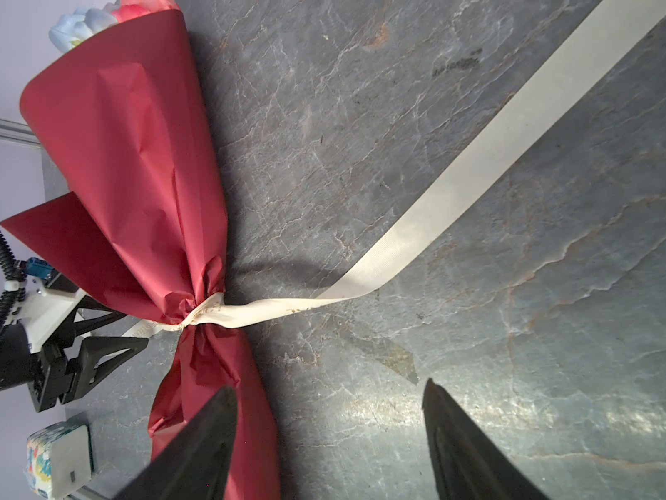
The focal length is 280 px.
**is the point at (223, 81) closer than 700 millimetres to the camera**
yep

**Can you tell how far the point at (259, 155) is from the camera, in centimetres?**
26.0 centimetres

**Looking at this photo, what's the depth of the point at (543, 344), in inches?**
6.1 inches

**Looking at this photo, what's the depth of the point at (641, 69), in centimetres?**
13.0 centimetres

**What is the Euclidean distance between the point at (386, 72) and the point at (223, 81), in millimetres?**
183 millimetres

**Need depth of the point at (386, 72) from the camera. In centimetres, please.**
19.3 centimetres

